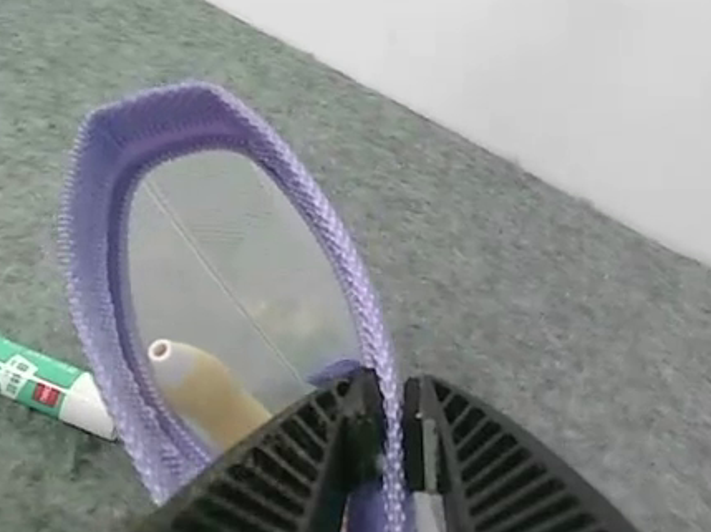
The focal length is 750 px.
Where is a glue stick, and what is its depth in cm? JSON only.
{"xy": [5, 372], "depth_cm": 27.7}
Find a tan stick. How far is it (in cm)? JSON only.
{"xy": [206, 396], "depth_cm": 15.8}
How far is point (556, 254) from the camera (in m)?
0.450
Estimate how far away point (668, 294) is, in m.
0.457
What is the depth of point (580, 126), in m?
0.467
